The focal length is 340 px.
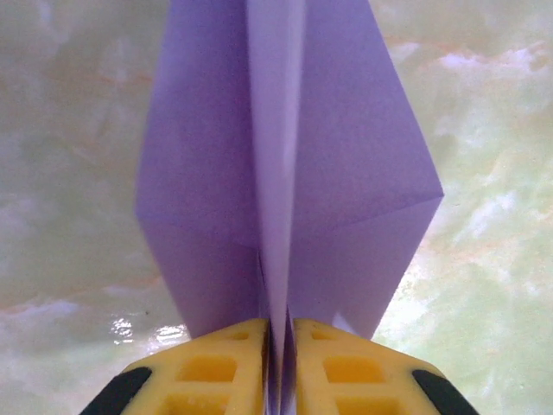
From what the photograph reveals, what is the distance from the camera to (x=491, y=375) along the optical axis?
139 millimetres

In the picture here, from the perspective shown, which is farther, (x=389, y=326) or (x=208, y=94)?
(x=389, y=326)

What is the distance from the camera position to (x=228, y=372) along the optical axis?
0.070 meters

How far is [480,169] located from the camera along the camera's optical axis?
0.121 meters

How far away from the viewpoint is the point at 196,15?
3.72 inches

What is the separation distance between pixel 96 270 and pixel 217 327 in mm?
41

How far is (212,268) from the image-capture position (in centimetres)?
10.7

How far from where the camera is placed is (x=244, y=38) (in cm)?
9.7

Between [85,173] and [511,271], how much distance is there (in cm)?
15.4

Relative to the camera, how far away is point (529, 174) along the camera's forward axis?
0.125 metres

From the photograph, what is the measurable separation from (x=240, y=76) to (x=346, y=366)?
81 millimetres

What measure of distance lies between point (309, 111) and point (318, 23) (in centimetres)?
2.5

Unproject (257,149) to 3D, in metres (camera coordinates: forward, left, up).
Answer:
(0.103, 0.006, 0.018)

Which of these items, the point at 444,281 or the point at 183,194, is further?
the point at 444,281

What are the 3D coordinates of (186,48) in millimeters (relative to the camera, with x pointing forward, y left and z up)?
(95, 26, 45)

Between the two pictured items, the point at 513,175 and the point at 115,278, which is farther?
the point at 513,175

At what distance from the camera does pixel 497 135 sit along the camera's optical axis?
4.71 inches

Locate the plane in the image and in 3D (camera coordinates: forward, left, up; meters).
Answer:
[285,155], at (0.105, -0.003, 0.016)
